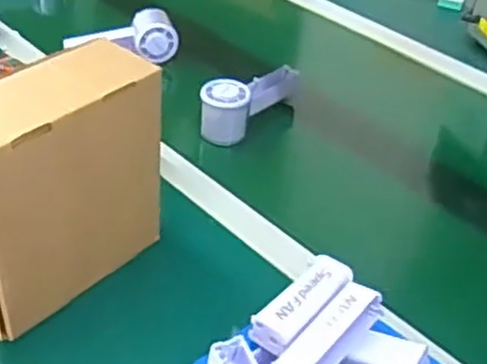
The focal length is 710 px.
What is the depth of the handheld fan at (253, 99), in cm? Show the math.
Edges: (200, 112), (294, 93)
True size: about 11.7 cm
Apparent size = sqrt((294 - 200)^2 + (112 - 93)^2) = 96 px
Depth = focal length * true size / apparent size = 710 * 11.7 / 96 = 86.5 cm
